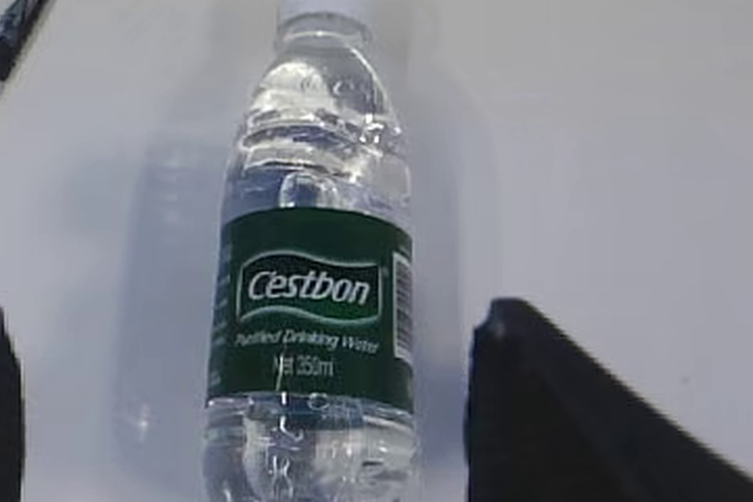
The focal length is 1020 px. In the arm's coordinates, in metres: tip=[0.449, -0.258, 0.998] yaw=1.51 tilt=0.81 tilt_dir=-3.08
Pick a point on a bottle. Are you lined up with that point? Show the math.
Bottle: at (310, 402)
Where the gripper would land if it went straight down: (304, 437)
Error right in the picture ≈ 0.002 m
Error up in the picture ≈ 0.009 m
Picture right, in the arm's axes = (cos(yaw), sin(yaw)) = (cos(1.51), sin(1.51)) = (0.061, 0.998)
Picture up, in the arm's axes = (-sin(yaw), cos(yaw)) = (-0.998, 0.061)
Move = error right * picture right + error up * picture up = 0.002 * (0.061, 0.998) + 0.009 * (-0.998, 0.061) = (-0.009, 0.003) m
New position = tip + move = (0.449, -0.258) + (-0.009, 0.003) = (0.440, -0.255) m
Length of the move = sqrt((-0.009)^2 + 0.003^2) = 0.009 m
Lined up (within 0.02 m)? 0.009 < 0.02, so yes
